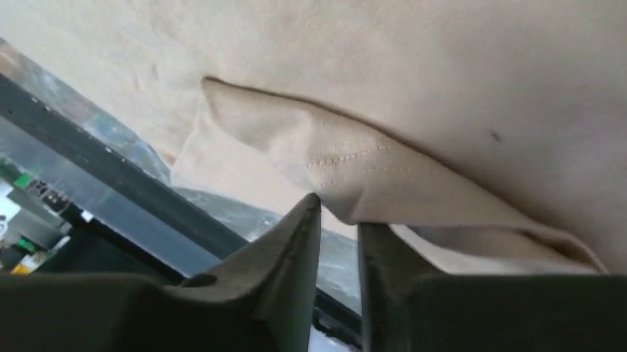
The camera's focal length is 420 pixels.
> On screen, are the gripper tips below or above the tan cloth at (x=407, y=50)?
below
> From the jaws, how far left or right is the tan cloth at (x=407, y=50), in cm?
1.8 to the right
